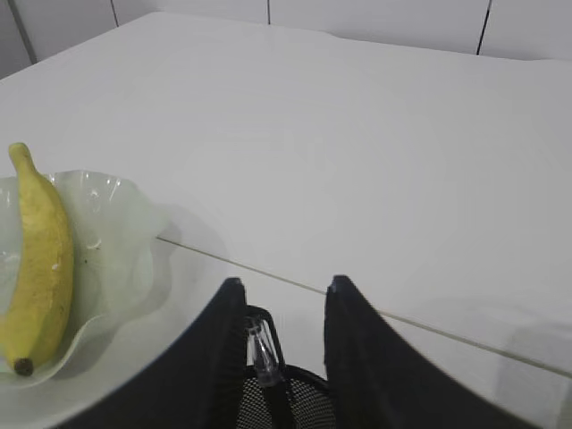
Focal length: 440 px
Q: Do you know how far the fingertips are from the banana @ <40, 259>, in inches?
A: 12.0 in.
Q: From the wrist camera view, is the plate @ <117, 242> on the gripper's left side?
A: Yes.
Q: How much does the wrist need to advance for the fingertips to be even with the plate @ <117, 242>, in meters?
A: 0.246 m.
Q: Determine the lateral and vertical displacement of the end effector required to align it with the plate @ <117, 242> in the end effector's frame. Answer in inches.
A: Left 5.7 in / down 5.0 in.
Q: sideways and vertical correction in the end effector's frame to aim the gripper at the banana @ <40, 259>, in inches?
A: Left 7.5 in / down 4.7 in.
